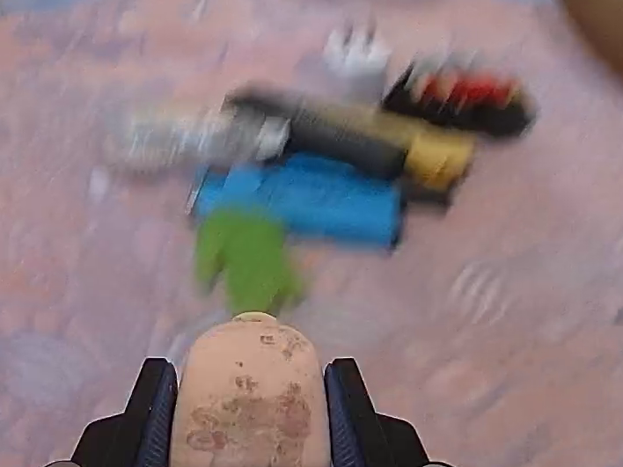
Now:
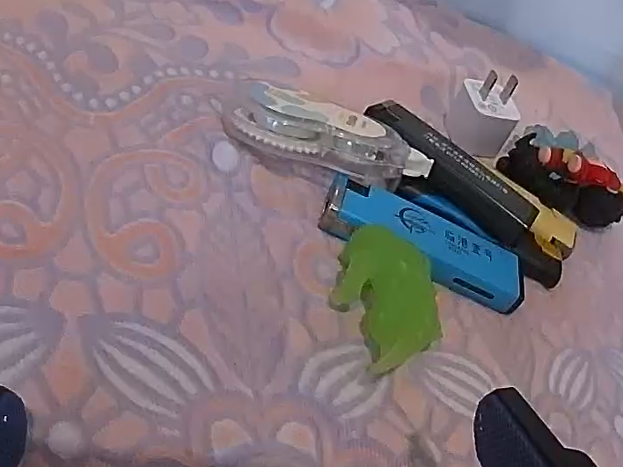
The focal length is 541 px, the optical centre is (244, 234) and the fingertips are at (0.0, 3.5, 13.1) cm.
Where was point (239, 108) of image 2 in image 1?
[109, 138]
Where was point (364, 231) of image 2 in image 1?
[217, 215]
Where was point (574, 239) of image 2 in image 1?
[470, 157]
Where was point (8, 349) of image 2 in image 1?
out of view
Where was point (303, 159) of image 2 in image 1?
[169, 165]
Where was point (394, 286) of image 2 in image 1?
[245, 257]
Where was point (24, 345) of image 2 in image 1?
out of view
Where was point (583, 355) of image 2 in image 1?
[494, 268]
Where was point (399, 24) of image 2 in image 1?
[268, 8]
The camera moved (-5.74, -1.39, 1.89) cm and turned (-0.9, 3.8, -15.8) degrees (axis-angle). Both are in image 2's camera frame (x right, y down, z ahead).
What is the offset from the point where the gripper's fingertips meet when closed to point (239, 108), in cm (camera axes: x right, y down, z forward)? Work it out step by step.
Same point in image 1: (109, 138)
Lens distortion: small
Without the rotation = (109, 138) rotated by (0.9, -3.8, 15.8) degrees = (103, 89)
Shift in x = 103 − 239 = -136 px
Pixels from centre = 103 − 244 = -141 px
Depth = (focal length × move right − pixels from centre × move ahead) / shift = (541 × (-5.74) − (-141) × 1.89) / (-136) = (-3105.34 − (-266.49)) / (-136) = -2838.85 / (-136) = 20.9 cm
Right of the camera = (x − centre x) × depth / focal length = (239 − 244) × 20.9 / 541 = -0.2 cm
Down from the camera = (y − centre y) × depth / focal length = (108 − 234) × 20.9 / 541 = -4.9 cm
From the fingertips = (right, down, depth) − fingertips = (-0.2, -4.9, 20.9) − (0.0, 3.5, 13.1) = (-0.2, -8.4, 7.8) cm
Is that point where the fingertips would close? no
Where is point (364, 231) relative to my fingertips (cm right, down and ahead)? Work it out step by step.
Same point in image 1: (217, 215)
Lens distortion: small
Without the rotation = (217, 215) rotated by (0.9, -3.8, 15.8) degrees = (189, 195)
Shift in x = 189 − 364 = -175 px
Pixels from centre = 189 − 244 = -55 px
Depth = (focal length × move right − pixels from centre × move ahead) / shift = (541 × (-5.74) − (-55) × 1.89) / (-175) = (-3105.34 − (-103.95)) / (-175) = -3001.39 / (-175) = 17.2 cm
Right of the camera = (x − centre x) × depth / focal length = (364 − 244) × 17.2 / 541 = 3.8 cm
Down from the camera = (y − centre y) × depth / focal length = (231 − 234) × 17.2 / 541 = -0.1 cm
From the fingertips = (right, down, depth) − fingertips = (3.8, -0.1, 17.2) − (0.0, 3.5, 13.1) = (3.8, -3.6, 4.1) cm
Is that point where the fingertips would close? no
